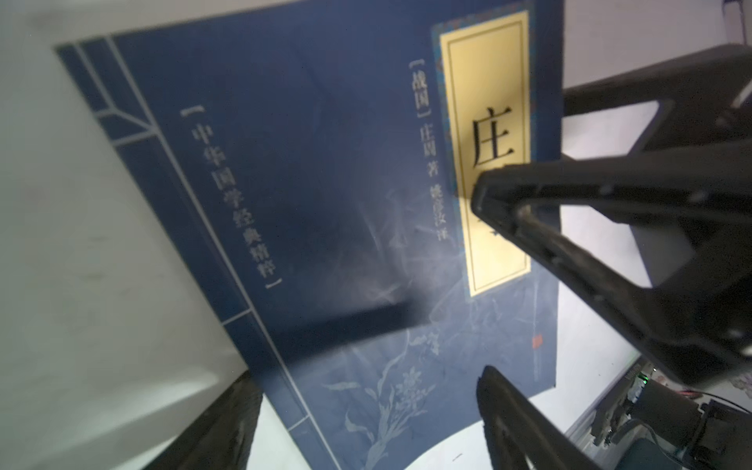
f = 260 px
With fingertips that can travel 7 cm in a straight line, would the gripper fail to reach the blue cover @ x=254, y=111?
Yes
which side of the image does the yellow title label need to move toward to line up with the gripper?
Left
